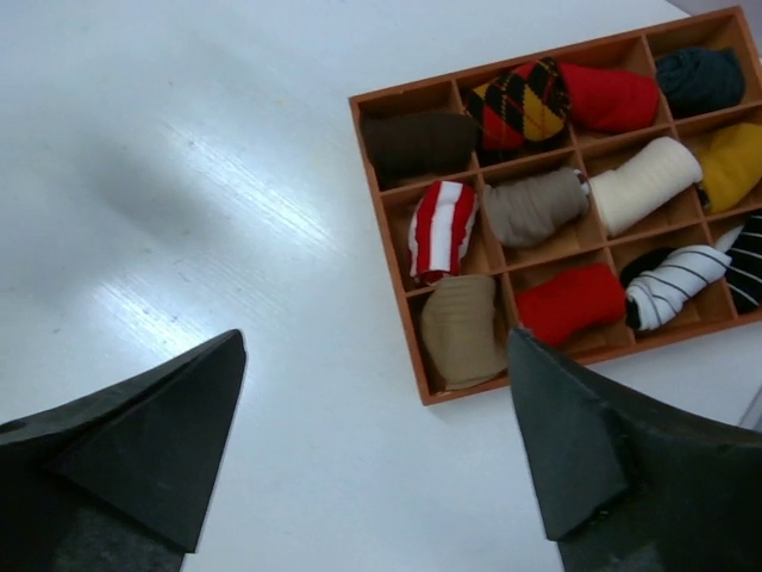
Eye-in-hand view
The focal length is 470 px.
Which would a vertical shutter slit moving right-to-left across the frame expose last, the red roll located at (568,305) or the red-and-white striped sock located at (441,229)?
the red-and-white striped sock
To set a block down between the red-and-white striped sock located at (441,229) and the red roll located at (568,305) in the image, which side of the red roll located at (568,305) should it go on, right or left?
left
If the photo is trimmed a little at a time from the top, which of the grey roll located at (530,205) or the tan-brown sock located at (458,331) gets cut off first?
the grey roll
